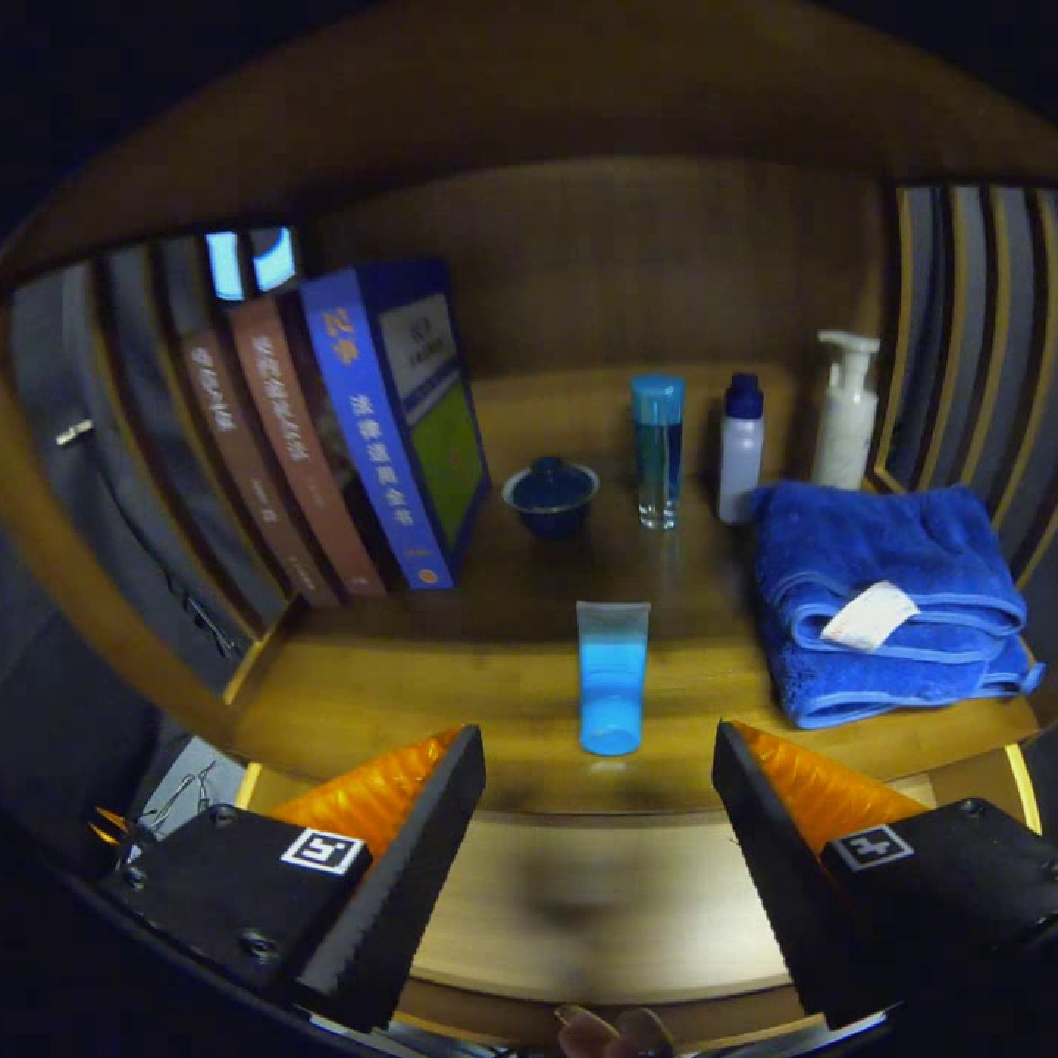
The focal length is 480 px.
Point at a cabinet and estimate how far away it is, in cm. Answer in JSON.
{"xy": [591, 895], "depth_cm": 16.3}
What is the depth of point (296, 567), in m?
0.287
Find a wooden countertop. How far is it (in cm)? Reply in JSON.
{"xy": [385, 704], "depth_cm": 25.7}
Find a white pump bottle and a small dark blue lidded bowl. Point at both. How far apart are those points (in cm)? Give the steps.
White pump bottle: at (848, 413), depth ≈ 30.7 cm
Small dark blue lidded bowl: at (550, 495), depth ≈ 34.6 cm
Offset in the image plane ≈ 22.9 cm
Depth offset = 34.6 - 30.7 = 3.9 cm
Straight-line distance = √(offset in the image plane² + depth offset²) = √(22.9² + 3.9²) = 23.2 cm
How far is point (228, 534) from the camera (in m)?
0.250
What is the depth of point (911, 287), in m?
0.278
